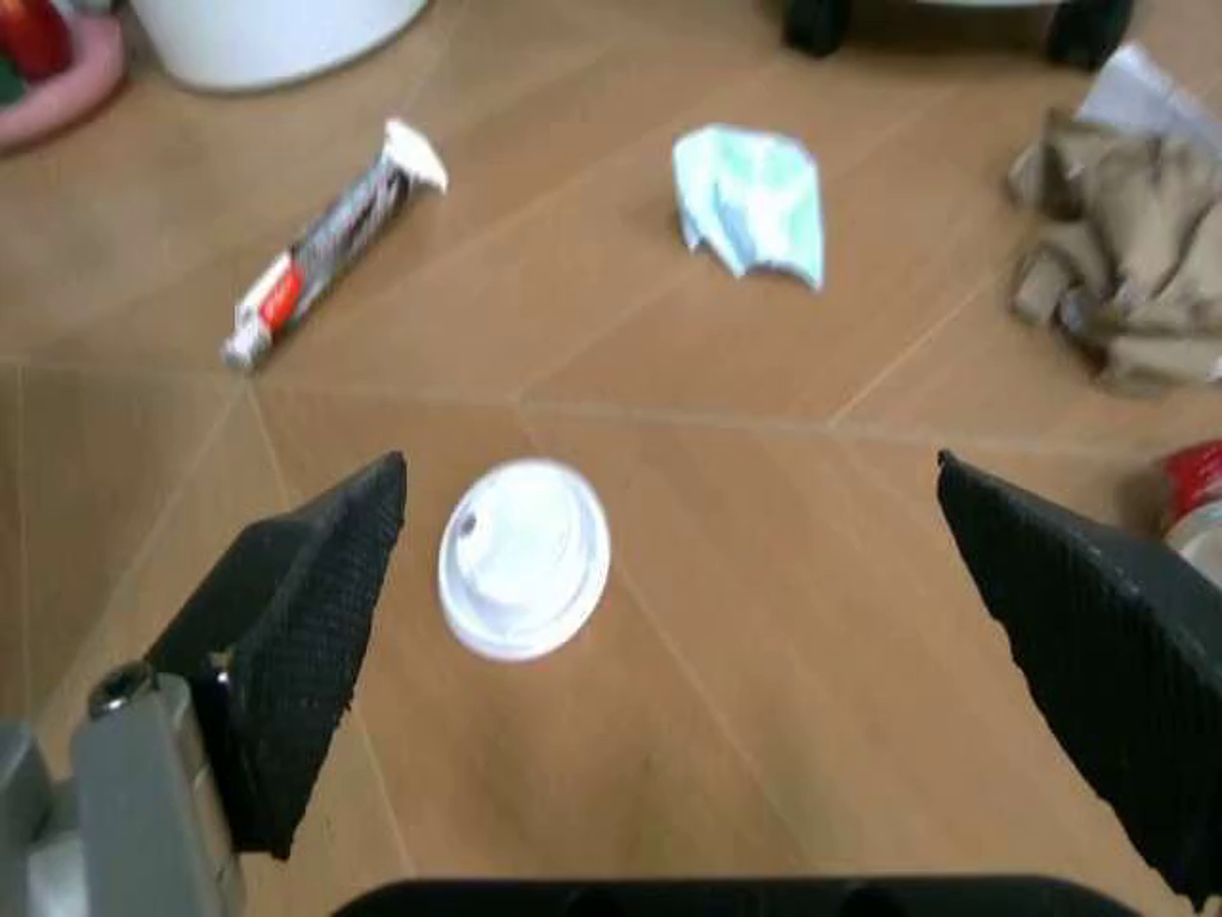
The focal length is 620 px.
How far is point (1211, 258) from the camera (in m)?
0.35
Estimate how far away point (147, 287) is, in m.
0.52
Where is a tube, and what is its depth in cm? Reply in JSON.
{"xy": [329, 247], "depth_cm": 47.0}
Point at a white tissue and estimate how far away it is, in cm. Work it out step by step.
Location: (749, 201)
Opposite edges: (678, 207), (823, 207)
Span in the image = 823 - 678 = 145 px
Physical span ≈ 10.9 cm
Distance = focal length * physical span / span in the image = 620 * 10.9 / 145 = 46.6 cm
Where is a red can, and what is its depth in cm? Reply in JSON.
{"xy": [1198, 507], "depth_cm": 28.1}
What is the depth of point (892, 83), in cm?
56.6
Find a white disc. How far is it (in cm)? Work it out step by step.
Location: (526, 553)
Opposite edges: (438, 560), (610, 560)
Span in the image = 610 - 438 = 172 px
Physical span ≈ 9.5 cm
Distance = focal length * physical span / span in the image = 620 * 9.5 / 172 = 34.2 cm
